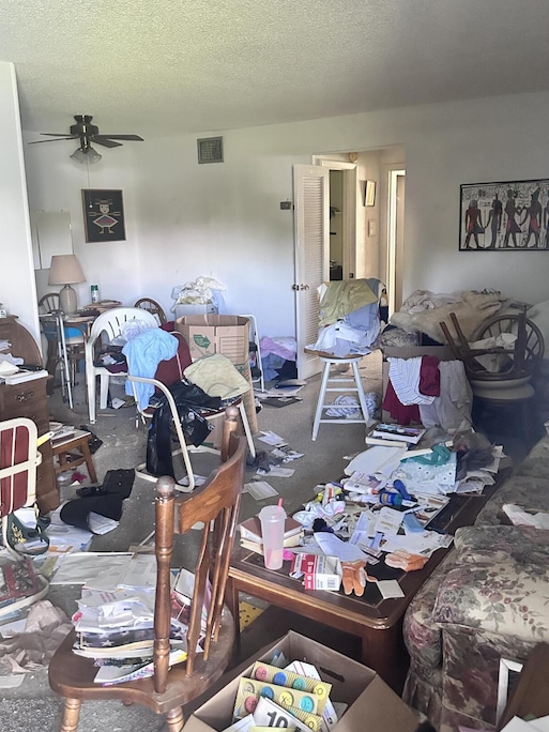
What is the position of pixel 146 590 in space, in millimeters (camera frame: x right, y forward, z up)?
(-358, 1710, -622)

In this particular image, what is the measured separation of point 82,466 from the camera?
380 cm

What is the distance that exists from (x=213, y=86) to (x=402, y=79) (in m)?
1.27

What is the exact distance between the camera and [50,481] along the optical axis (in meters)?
3.17

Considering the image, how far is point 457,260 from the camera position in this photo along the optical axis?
16.4 ft

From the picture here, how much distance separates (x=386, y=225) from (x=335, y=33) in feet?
16.4

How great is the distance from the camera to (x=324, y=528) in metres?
2.17

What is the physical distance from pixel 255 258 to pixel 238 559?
14.4 ft

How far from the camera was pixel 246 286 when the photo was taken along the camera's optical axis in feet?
20.2

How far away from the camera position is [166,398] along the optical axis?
10.7ft

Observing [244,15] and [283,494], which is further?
[283,494]

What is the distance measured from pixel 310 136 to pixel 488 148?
1638 millimetres

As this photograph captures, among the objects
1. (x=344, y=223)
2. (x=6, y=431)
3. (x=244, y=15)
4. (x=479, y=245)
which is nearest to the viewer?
(x=6, y=431)

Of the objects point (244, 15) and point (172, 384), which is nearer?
point (244, 15)

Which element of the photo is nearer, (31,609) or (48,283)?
(31,609)

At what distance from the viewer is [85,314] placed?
5545 mm

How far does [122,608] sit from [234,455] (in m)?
0.53

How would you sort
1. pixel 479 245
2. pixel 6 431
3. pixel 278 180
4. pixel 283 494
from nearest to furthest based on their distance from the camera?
pixel 6 431 → pixel 283 494 → pixel 479 245 → pixel 278 180

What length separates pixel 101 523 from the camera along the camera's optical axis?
10.1ft

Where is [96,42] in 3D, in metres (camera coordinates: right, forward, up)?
(-0.91, 2.98, 1.65)

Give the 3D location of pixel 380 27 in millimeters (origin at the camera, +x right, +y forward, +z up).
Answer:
(513, 2834, 1639)

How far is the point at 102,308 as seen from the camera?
592 cm

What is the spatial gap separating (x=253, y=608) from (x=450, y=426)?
192cm
